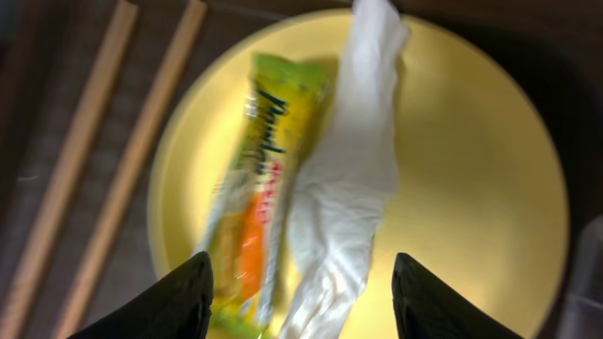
axial distance tip to the wooden chopstick at [32, 267] (centimetres): 6.0
the wooden chopstick at [32, 267] left-right offset (centimetres; positive means left): +15.1
